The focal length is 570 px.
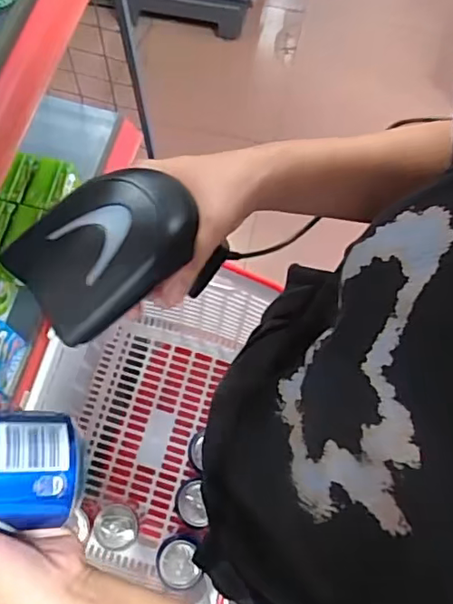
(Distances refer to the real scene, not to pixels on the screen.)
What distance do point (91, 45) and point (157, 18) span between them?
3.859 feet

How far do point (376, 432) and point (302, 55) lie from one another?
1.82m

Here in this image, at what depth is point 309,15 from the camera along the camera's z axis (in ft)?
6.13

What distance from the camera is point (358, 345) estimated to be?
0.31 m

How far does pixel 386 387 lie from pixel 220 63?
176.4 cm

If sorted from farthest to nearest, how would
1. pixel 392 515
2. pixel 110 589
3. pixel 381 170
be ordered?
pixel 381 170
pixel 110 589
pixel 392 515

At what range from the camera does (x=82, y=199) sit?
11.14 inches

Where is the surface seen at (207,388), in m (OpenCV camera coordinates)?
(-0.032, 0.137, 0.923)

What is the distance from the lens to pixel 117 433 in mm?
890

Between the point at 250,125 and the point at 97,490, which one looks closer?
the point at 97,490

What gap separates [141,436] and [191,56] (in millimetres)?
1351

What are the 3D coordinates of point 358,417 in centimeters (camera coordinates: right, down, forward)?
(6.2, 5.4, 27.9)

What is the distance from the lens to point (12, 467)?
29.4 centimetres

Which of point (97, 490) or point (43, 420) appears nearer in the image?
point (43, 420)

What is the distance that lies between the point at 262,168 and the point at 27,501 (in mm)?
233

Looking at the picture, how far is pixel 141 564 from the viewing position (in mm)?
838

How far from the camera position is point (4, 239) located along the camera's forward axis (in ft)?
2.02

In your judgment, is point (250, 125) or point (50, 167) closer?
point (50, 167)

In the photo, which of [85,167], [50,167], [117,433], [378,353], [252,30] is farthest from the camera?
[252,30]

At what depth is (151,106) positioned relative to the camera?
1849 mm

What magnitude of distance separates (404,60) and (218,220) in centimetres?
178.6

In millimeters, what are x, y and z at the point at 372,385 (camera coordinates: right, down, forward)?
(70, 40, 283)

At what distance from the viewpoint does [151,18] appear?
1.74 metres
